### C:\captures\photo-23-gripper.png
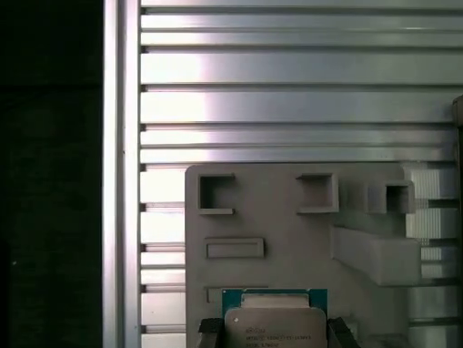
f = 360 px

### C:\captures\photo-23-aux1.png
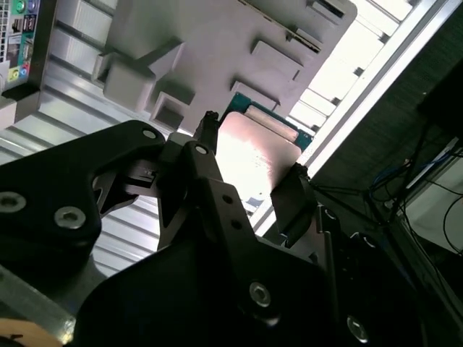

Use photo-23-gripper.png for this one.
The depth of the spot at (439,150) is 359mm.
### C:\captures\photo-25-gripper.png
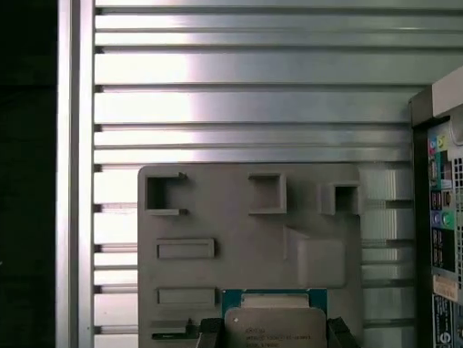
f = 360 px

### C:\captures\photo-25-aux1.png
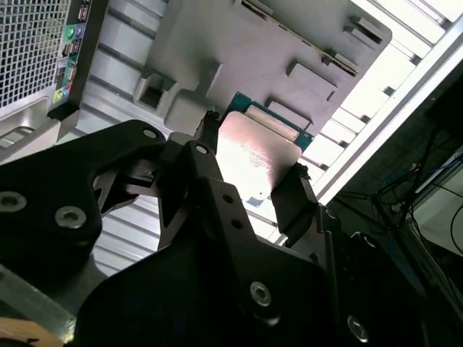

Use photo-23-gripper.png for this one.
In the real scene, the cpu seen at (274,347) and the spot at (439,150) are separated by 306mm, point to point.
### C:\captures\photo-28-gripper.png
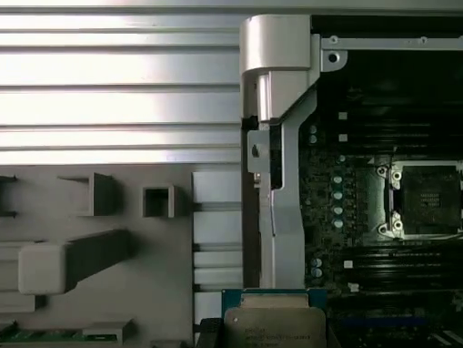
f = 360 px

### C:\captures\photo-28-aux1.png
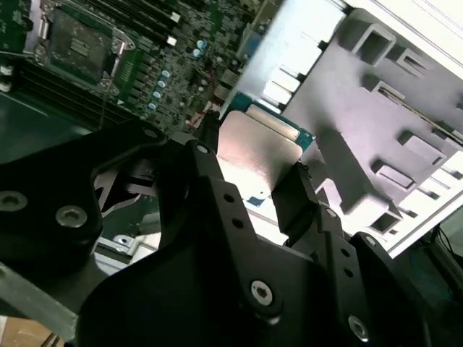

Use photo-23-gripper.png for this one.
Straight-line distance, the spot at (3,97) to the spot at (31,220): 416mm.
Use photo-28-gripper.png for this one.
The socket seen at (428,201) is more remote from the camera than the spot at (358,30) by 137mm.
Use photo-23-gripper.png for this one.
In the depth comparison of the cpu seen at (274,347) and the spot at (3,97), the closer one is the cpu seen at (274,347).
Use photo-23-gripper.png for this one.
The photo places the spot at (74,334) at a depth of 1175mm.
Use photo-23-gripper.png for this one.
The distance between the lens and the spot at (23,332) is 1182mm.
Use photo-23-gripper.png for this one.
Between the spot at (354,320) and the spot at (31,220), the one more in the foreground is the spot at (354,320).
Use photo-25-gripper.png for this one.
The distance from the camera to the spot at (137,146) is 369mm.
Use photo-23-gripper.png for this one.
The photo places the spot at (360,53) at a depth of 369mm.
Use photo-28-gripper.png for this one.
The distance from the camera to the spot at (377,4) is 370mm.
